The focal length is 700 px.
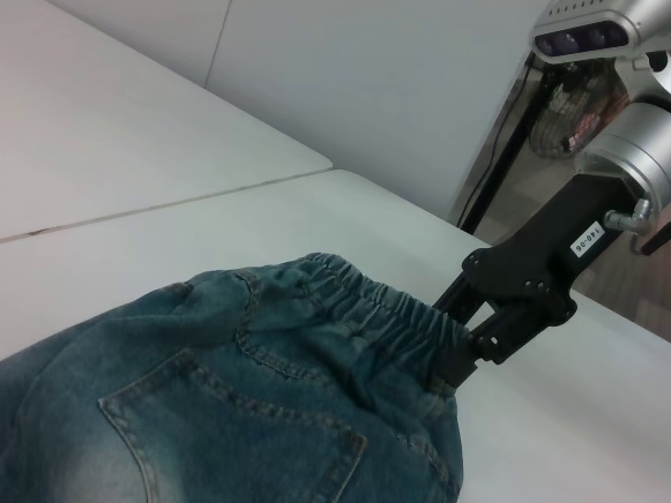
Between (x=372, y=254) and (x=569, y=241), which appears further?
(x=372, y=254)

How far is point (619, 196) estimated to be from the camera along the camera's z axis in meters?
0.39

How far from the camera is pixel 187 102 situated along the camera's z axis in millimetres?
840

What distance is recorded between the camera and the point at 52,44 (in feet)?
2.75

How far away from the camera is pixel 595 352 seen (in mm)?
627

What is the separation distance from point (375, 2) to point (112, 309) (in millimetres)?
563

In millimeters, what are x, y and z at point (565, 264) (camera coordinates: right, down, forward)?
(126, 7, 393)

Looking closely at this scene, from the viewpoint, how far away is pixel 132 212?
0.53 metres

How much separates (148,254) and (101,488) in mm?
234

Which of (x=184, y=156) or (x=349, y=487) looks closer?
(x=349, y=487)

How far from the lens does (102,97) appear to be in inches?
29.06

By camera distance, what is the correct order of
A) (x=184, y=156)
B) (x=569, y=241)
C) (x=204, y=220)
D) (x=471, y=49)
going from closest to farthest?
1. (x=569, y=241)
2. (x=204, y=220)
3. (x=184, y=156)
4. (x=471, y=49)

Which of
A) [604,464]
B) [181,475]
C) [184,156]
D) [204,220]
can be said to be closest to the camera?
[181,475]

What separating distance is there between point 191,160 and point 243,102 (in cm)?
27.3

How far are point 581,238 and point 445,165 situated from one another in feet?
1.50

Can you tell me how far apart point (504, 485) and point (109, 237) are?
0.989 feet

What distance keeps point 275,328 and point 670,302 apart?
2.51m

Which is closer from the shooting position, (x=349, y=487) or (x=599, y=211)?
(x=349, y=487)

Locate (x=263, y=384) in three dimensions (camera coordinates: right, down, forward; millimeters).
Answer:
(-38, 70, 370)

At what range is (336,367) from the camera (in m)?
0.40

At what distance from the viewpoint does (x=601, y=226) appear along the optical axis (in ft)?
1.29

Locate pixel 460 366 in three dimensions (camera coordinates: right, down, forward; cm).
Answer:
(7.1, 6.6, 40.5)

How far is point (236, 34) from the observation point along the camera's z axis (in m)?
0.90
